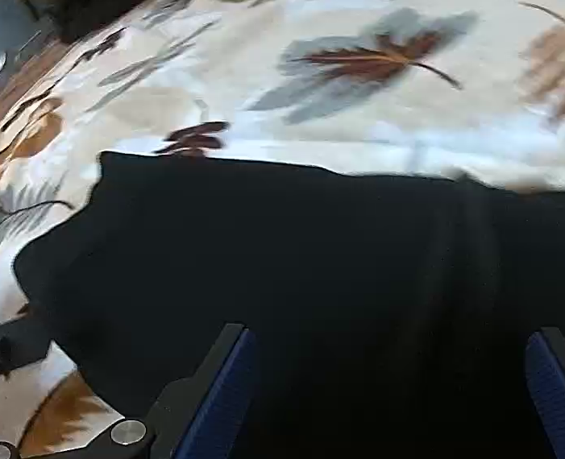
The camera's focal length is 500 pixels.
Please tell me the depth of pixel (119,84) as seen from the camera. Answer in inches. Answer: approximately 19.4 inches
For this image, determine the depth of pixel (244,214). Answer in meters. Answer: approximately 0.232 meters
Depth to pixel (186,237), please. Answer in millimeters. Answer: approximately 240 millimeters
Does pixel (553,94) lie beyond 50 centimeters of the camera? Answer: no
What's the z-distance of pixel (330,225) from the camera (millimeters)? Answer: approximately 200 millimeters
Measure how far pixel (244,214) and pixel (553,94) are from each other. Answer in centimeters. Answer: approximately 18.1 centimeters
